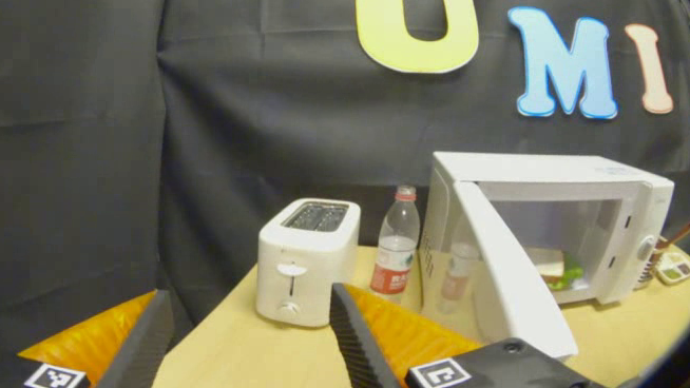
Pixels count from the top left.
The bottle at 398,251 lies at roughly 55 centimeters from the camera.
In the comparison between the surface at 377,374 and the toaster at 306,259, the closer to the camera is the surface at 377,374.
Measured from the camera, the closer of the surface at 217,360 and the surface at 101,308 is the surface at 217,360.
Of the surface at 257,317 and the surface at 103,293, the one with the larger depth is the surface at 103,293.
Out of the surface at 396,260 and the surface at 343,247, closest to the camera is the surface at 343,247.
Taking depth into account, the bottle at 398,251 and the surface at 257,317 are 25 centimeters apart.
